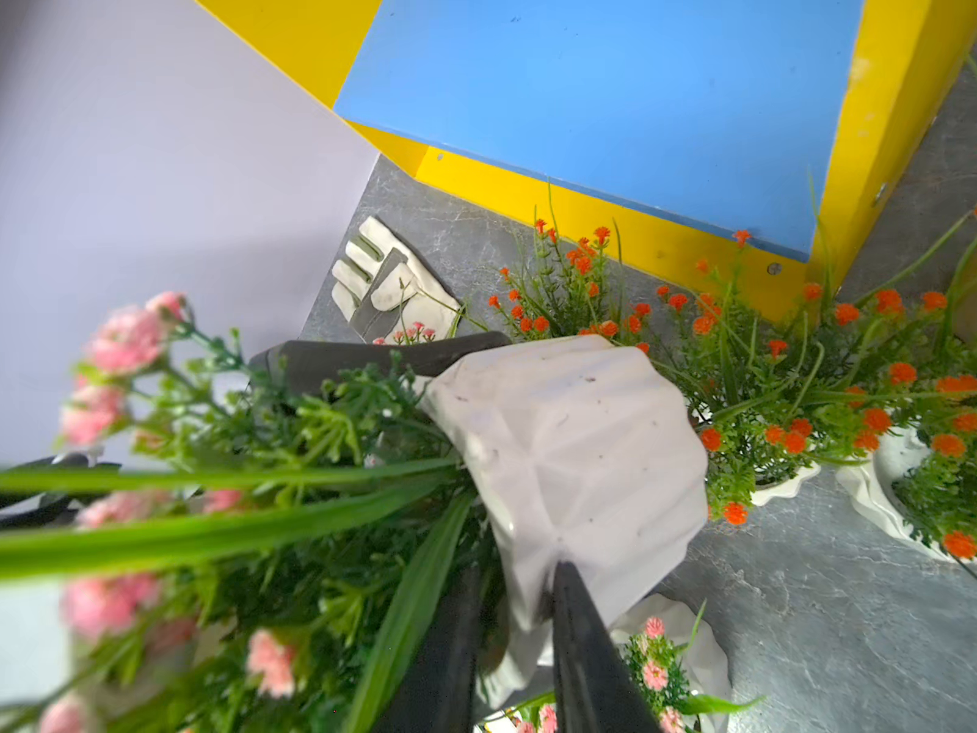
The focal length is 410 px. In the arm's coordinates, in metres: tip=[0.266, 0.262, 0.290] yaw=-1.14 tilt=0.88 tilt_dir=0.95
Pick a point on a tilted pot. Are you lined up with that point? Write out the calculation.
Tilted pot: at (576, 457)
Where the gripper would land if lowered straight down: (513, 590)
Gap right in the image ≈ 0.015 m
Gap up in the image ≈ 0.028 m
Image right, in the arm's axes = (cos(yaw), sin(yaw)) = (cos(-1.14), sin(-1.14)) = (0.418, -0.909)
Image up, in the arm's axes = (-sin(yaw), cos(yaw)) = (0.909, 0.418)
Move = gap right × image right + gap up × image up = 0.015 × (0.418, -0.909) + 0.028 × (0.909, 0.418) = (0.032, -0.002) m
Target = tip + move = (0.266, 0.262) + (0.032, -0.002) = (0.298, 0.260) m
Length of the move = √(0.032² + (-0.002)²) = 0.032 m
Lined up (within 0.02 m)? 0.032 ≥ 0.02, so no
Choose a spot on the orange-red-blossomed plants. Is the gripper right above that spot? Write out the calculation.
Orange-red-blossomed plants: at (962, 418)
Where the gripper would land if lowered straight down: (513, 590)
Gap right in the image ≈ 0.120 m
Gap up in the image ≈ 0.045 m
Image right, in the arm's axes = (cos(yaw), sin(yaw)) = (cos(-1.14), sin(-1.14)) = (0.418, -0.909)
Image up, in the arm's axes = (-sin(yaw), cos(yaw)) = (0.909, 0.418)
Move = gap right × image right + gap up × image up = 0.120 × (0.418, -0.909) + 0.045 × (0.909, 0.418) = (0.091, -0.090) m
Target = tip + move = (0.266, 0.262) + (0.091, -0.090) = (0.357, 0.172) m
Length of the move = √(0.091² + (-0.090)²) = 0.128 m
Lined up (within 0.02 m)? 0.128 ≥ 0.02, so no
